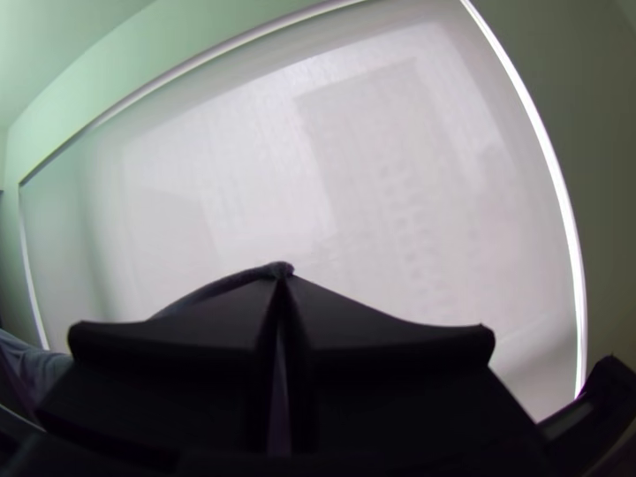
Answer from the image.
The surface at (49, 30) further away than the surface at (51, 289)? (yes/no)
no

Please determine how far apart the surface at (49, 30) and the surface at (386, 244) are. I need it in mm. Number only.
1287

Has the surface at (329, 147) got more than 400mm of space between it and the camera? (yes/no)
yes

How far does the surface at (431, 190) lie from the point of view of this shot (mm)? Number only.
655

